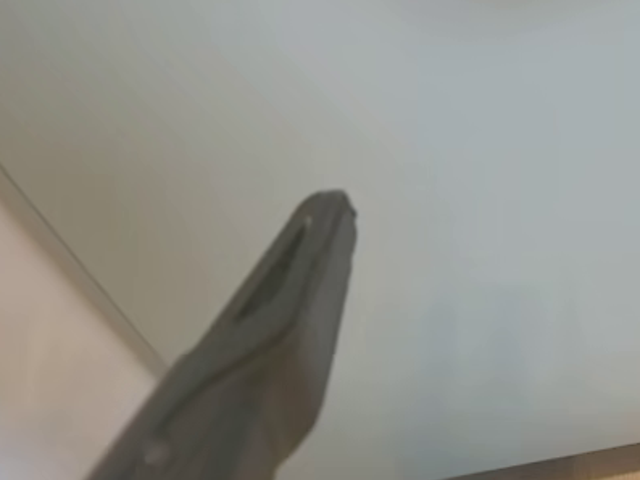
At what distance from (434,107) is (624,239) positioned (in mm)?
111

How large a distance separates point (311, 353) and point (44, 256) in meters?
0.27

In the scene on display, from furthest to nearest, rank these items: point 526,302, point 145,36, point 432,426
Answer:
point 432,426 > point 526,302 > point 145,36

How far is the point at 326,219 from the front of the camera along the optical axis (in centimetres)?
9.8

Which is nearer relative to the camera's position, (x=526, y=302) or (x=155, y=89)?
(x=155, y=89)

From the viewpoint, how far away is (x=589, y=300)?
0.35m

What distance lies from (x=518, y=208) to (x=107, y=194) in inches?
5.96

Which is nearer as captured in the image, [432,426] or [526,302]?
[526,302]

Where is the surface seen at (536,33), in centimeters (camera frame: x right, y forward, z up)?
(6.8, 24.0, 6.5)

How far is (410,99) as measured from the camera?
0.27 m

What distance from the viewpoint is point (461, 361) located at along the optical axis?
0.39 meters

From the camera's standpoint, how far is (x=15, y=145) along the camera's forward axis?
294 millimetres

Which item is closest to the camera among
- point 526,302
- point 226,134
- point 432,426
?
point 226,134

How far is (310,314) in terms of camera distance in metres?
0.09

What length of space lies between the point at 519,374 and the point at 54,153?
0.23 m

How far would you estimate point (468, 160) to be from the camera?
0.937ft

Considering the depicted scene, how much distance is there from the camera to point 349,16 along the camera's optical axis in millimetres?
242

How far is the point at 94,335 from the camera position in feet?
1.25

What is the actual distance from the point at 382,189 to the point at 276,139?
0.146ft

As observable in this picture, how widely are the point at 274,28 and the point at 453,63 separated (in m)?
0.06

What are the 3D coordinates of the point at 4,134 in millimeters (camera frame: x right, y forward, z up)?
(-103, 290, 36)

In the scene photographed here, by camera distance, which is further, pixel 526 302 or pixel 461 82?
pixel 526 302

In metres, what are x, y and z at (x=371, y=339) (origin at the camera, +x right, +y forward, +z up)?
(0.025, 0.375, -0.045)
